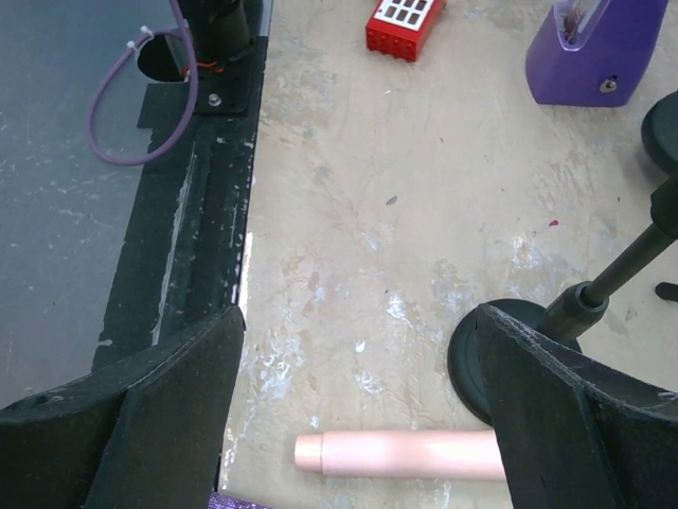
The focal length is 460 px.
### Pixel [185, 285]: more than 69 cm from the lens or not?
No

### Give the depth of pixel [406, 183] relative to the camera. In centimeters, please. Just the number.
46.3

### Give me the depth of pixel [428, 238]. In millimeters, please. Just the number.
433

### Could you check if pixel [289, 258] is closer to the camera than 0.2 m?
No

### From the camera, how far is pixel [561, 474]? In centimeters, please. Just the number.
8.0

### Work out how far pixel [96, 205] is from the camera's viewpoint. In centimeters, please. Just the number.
45.8

